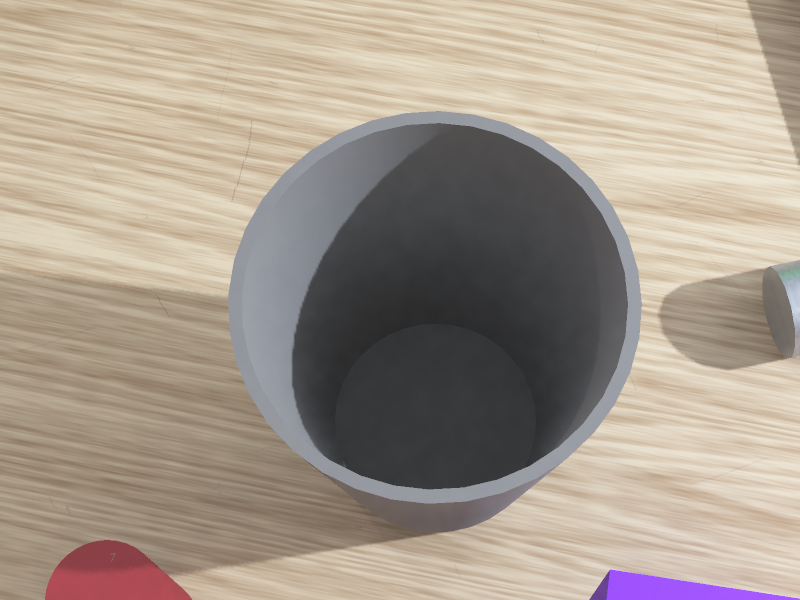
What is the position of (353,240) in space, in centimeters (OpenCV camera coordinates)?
(-1.2, -1.5, 38.8)

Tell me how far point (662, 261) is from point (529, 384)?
0.185 feet

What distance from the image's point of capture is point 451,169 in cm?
36.8

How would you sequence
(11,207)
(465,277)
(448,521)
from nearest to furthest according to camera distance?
(448,521) < (465,277) < (11,207)

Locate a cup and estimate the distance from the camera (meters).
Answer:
[434,313], 0.441 meters

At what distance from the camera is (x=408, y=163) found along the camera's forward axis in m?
0.36

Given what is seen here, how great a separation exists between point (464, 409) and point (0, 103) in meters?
0.17

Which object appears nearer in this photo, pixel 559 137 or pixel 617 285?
pixel 617 285

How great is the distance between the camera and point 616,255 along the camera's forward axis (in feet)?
1.12

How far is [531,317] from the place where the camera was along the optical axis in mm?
413

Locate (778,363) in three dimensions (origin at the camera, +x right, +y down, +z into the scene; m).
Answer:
(0.109, 0.018, 0.446)

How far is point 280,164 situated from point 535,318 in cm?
10.4

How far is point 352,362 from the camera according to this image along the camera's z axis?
0.44 m

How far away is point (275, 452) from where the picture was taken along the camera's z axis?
44.1 centimetres

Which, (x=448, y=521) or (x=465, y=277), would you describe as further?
(x=465, y=277)

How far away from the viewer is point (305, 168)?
34.7 cm

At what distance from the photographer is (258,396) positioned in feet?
1.08

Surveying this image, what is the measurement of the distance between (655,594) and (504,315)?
0.09 m
